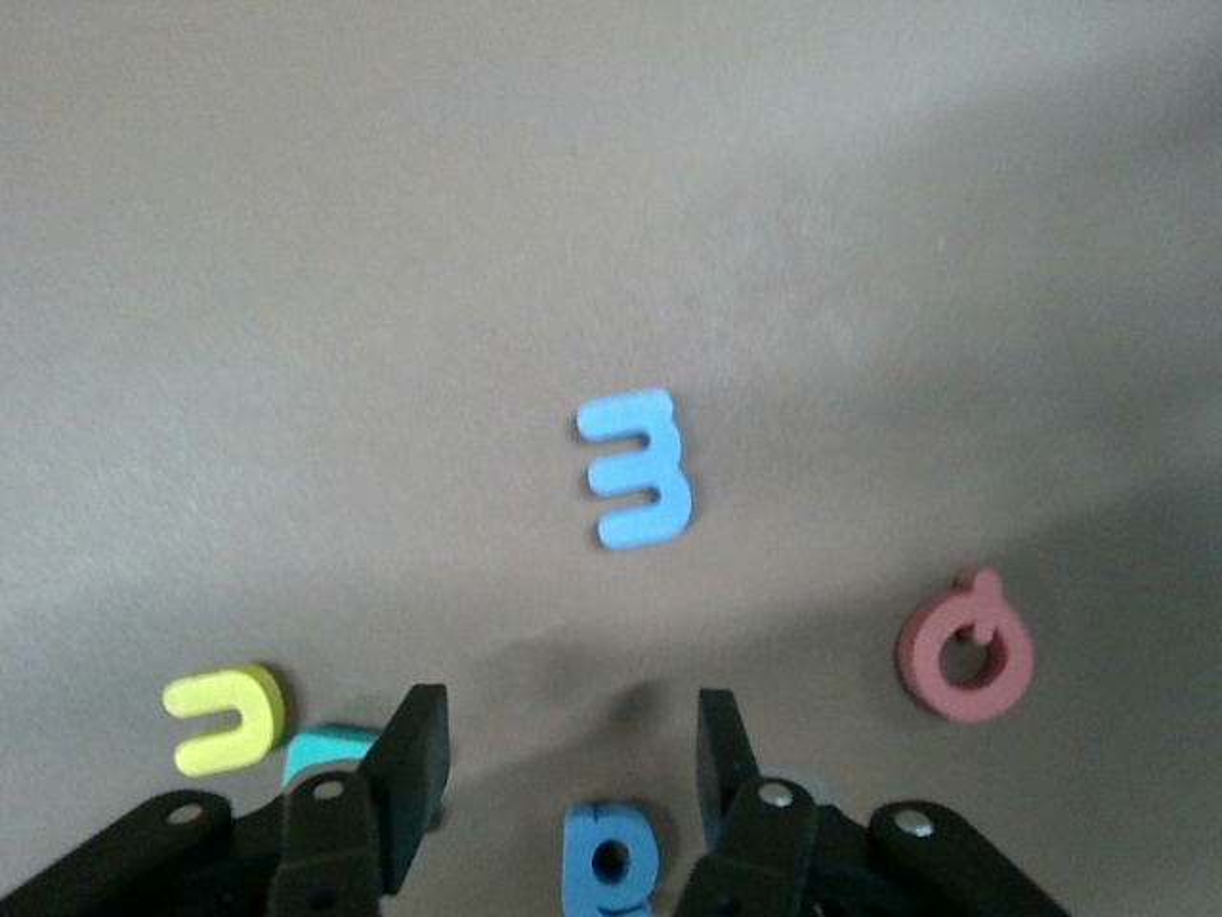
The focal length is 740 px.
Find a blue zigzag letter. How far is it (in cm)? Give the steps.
Location: (638, 411)
Opposite edges: (621, 394), (651, 544)
Span in the image = sqrt((651 - 621)^2 + (544 - 394)^2) = 153 px
Actual span: about 3.8 cm
Distance = focal length * actual span / span in the image = 740 * 3.8 / 153 = 18.4 cm
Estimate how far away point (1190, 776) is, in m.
0.202
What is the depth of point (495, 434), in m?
0.187
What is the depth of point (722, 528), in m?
0.192
